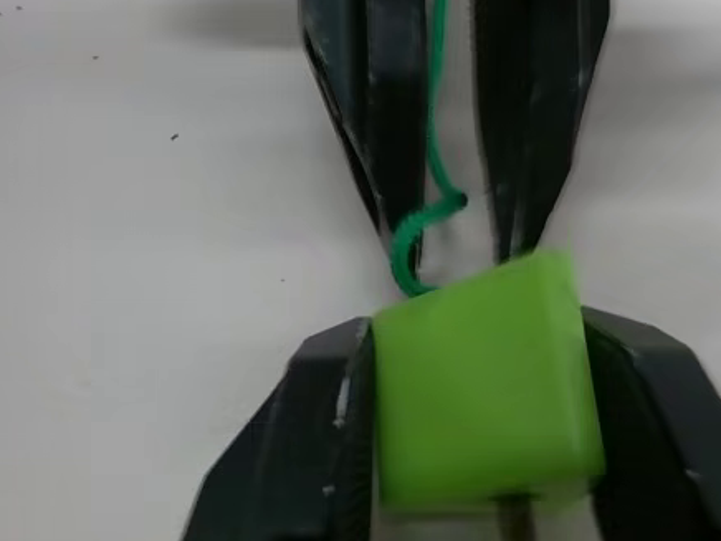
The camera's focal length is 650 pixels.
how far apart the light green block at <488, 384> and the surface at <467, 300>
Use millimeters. 12
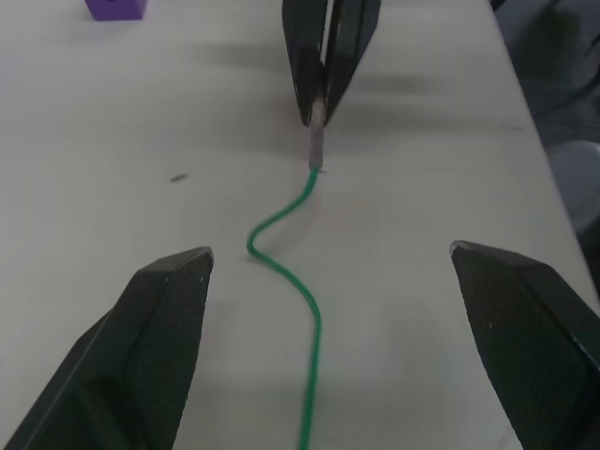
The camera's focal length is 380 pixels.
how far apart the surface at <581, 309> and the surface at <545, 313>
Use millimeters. 6
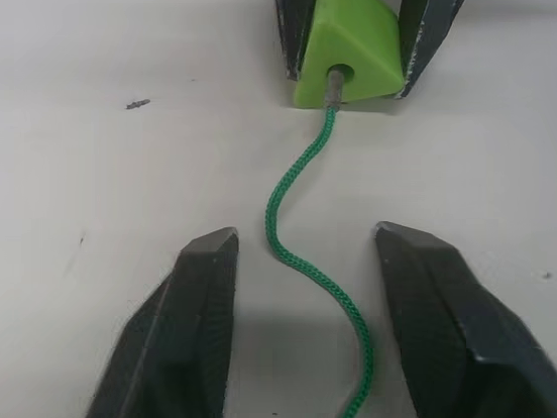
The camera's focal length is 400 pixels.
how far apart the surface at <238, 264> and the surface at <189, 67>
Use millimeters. 67
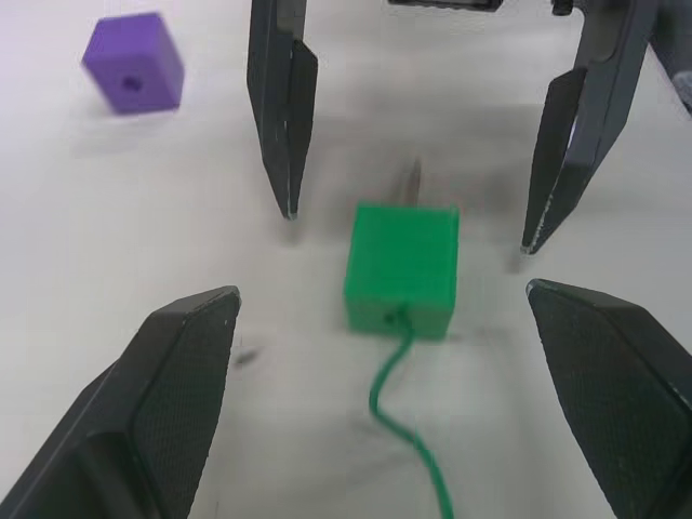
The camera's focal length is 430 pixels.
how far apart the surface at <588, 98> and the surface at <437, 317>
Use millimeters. 68
